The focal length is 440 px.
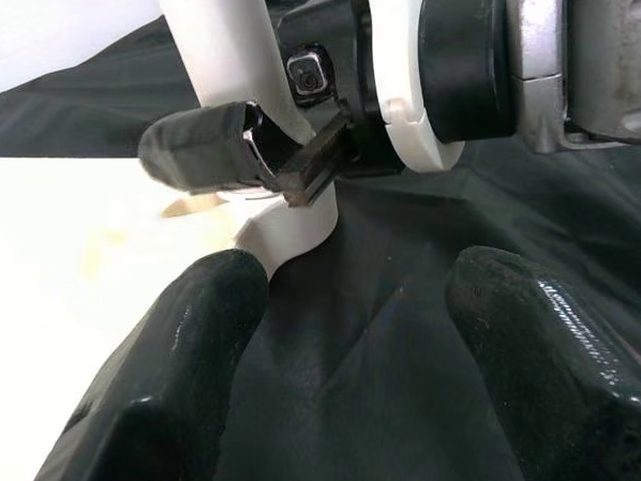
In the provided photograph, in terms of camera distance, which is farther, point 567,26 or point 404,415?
point 404,415

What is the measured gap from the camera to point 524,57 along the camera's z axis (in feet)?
0.331

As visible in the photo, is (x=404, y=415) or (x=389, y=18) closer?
(x=389, y=18)

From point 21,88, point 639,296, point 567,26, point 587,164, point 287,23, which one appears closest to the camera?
point 567,26

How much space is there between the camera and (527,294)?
71mm

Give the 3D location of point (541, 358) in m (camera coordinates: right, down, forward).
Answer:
(0.033, 0.018, 0.065)

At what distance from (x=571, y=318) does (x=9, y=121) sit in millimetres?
541

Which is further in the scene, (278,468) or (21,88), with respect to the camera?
(21,88)

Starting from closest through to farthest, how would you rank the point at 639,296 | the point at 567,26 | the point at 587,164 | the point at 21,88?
the point at 567,26 → the point at 639,296 → the point at 587,164 → the point at 21,88

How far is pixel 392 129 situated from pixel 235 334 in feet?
0.223

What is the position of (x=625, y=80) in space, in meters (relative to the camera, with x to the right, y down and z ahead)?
(0.062, -0.032, 0.089)

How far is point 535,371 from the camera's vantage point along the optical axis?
0.067m

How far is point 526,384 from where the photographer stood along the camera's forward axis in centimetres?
6.9

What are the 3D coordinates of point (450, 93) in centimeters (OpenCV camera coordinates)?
(3.3, -3.7, 11.0)

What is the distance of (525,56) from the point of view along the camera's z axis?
0.330 feet

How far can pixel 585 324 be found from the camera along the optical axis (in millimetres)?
64

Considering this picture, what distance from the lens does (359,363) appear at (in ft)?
0.546

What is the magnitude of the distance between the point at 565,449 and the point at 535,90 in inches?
3.12

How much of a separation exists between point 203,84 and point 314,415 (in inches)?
4.71

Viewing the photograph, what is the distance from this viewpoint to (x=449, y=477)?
129 mm

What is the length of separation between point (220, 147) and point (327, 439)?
10.2 centimetres

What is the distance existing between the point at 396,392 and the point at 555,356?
9.9 centimetres

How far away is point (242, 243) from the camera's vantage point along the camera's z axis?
175 millimetres
